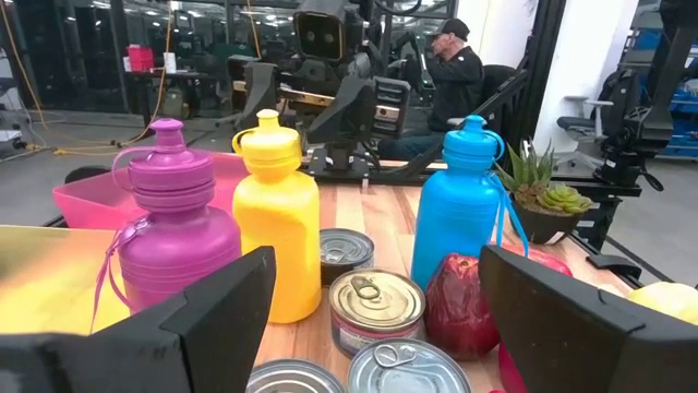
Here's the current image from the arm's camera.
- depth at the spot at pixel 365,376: 25.2 centimeters
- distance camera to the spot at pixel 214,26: 383.5 centimeters
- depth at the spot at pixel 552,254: 49.1 centimeters
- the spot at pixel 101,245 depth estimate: 37.6 centimeters
